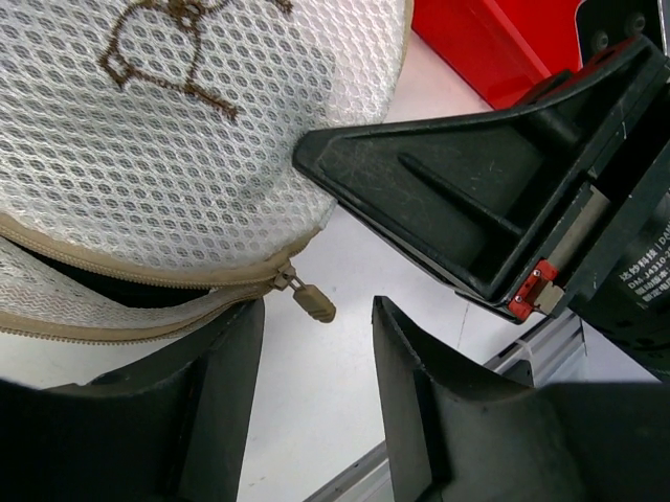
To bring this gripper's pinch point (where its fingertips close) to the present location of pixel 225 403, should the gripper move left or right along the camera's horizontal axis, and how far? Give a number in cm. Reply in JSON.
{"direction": "left", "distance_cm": 2.0}

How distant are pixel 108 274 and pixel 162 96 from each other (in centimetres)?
5.3

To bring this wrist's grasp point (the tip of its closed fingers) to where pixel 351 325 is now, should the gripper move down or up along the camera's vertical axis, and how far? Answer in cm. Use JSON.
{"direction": "down", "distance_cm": 3.9}

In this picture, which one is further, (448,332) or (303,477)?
(448,332)

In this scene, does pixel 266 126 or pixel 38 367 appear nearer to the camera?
pixel 266 126

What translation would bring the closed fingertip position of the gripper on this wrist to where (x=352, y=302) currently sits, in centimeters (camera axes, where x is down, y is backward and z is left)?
(2.1, -17.5, -2.1)

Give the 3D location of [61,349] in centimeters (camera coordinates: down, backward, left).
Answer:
(4.7, -20.0, 13.4)

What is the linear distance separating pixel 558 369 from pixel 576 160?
1.726 ft

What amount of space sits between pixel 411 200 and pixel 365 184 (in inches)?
0.65

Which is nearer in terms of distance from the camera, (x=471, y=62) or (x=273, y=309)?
(x=273, y=309)

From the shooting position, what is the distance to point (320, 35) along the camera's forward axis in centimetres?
13.2

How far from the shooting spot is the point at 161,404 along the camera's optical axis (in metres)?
0.06

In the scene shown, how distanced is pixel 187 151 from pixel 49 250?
46mm

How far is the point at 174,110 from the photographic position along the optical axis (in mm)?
118

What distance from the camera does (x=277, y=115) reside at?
13.0 cm

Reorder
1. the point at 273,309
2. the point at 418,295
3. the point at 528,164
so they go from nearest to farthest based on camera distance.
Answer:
the point at 528,164 → the point at 273,309 → the point at 418,295

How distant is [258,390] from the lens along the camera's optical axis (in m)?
0.27

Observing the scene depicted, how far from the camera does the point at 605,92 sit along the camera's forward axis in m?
0.14

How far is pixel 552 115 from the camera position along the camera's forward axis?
135 millimetres

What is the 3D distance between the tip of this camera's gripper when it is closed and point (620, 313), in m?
0.12

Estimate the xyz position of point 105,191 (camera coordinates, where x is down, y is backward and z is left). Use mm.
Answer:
(-17, -113, 64)

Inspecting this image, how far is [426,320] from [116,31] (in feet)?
1.10

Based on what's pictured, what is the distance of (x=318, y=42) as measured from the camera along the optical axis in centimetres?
13.1

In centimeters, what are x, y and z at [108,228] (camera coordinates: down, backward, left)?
(-0.7, -11.5, 6.4)

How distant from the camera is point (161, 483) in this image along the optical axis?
0.07m

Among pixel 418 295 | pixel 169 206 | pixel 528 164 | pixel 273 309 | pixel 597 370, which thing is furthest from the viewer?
pixel 597 370

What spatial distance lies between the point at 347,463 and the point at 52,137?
0.30 m
